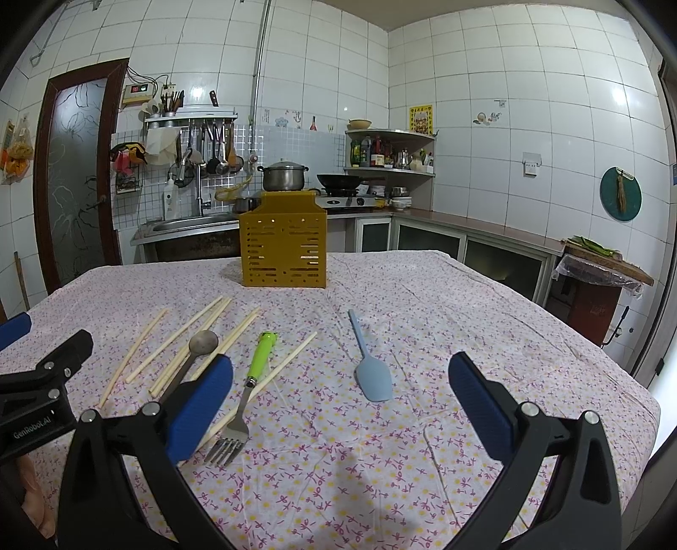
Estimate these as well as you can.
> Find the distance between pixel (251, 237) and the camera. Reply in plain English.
From where the picture was taken, pixel (251, 237) is about 0.425 m away.
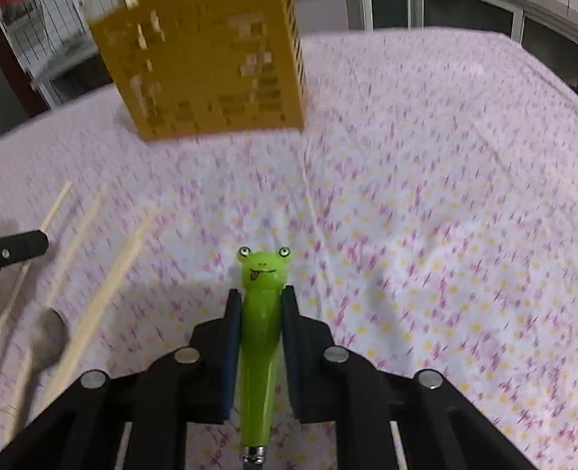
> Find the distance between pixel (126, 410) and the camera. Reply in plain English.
From where the picture was taken, pixel (126, 410) is about 0.061 m away.
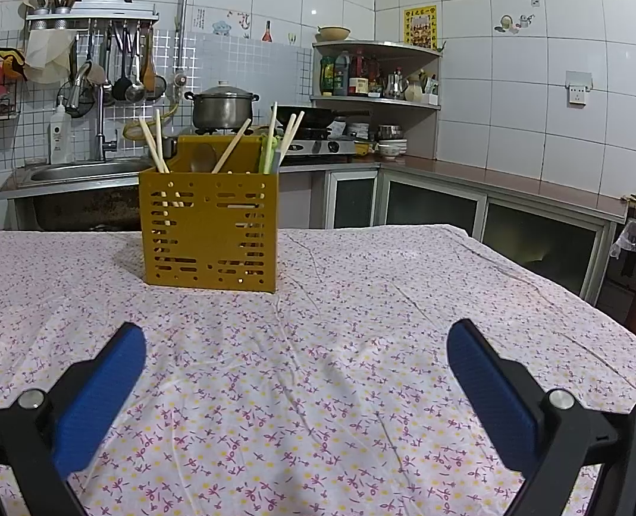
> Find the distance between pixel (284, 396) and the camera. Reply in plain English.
From where the picture was taken, pixel (284, 396) is about 0.248 m away.
